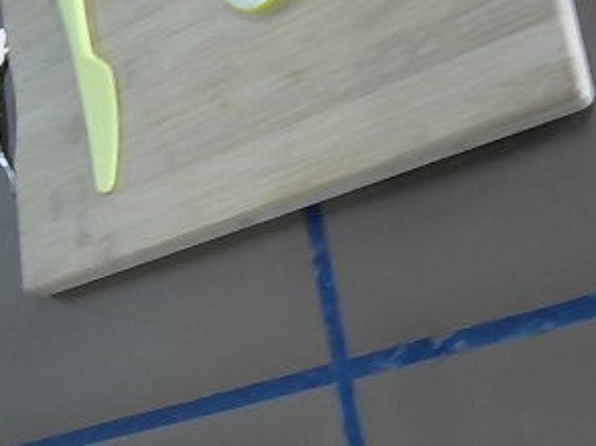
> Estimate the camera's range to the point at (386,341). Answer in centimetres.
42.3 centimetres
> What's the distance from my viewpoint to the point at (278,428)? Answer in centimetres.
44.6 centimetres
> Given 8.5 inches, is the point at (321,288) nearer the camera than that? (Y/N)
N
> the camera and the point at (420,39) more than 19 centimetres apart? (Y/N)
Y
